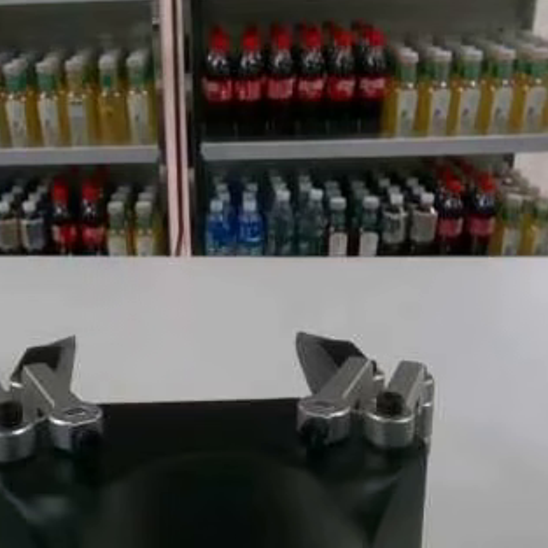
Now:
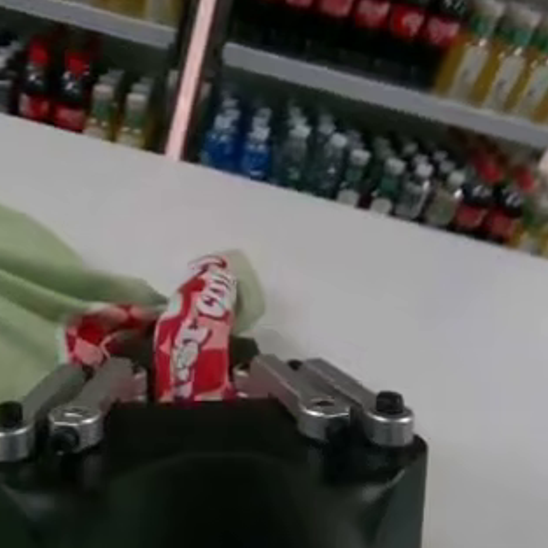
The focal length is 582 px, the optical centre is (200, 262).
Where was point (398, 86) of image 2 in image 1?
[350, 139]
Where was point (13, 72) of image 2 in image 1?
[42, 211]
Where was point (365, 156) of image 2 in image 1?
[342, 201]
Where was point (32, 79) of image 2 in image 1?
[59, 212]
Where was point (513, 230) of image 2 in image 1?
[493, 228]
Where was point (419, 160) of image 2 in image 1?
[392, 191]
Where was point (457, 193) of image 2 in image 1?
[432, 210]
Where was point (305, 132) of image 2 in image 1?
[286, 195]
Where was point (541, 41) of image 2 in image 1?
[460, 70]
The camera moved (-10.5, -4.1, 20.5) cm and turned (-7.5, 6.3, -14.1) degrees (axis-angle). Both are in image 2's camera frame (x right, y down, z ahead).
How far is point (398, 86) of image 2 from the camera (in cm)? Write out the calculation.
Match in image 1: (350, 139)
Lens distortion: small
Without the rotation = (350, 139) rotated by (7.5, -6.3, 14.1) degrees = (322, 95)
Parallax in x = 322 - 398 = -76 px
Pixels from centre = 322 - 200 = 122 px
Depth = (focal length * move right - pixels from centre * move ahead) / parallax = (582 * (-10.5) - 122 * 20.5) / (-76) = (-6111 - 2501) / (-76) = -8612 / (-76) = 113.3 cm
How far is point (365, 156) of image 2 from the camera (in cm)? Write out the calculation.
Match in image 1: (342, 201)
Lens distortion: small
Without the rotation = (342, 201) rotated by (7.5, -6.3, 14.1) degrees = (298, 154)
Parallax in x = 298 - 365 = -67 px
Pixels from centre = 298 - 200 = 98 px
Depth = (focal length * move right - pixels from centre * move ahead) / parallax = (582 * (-10.5) - 98 * 20.5) / (-67) = (-6111 - 2009) / (-67) = -8120 / (-67) = 121.2 cm
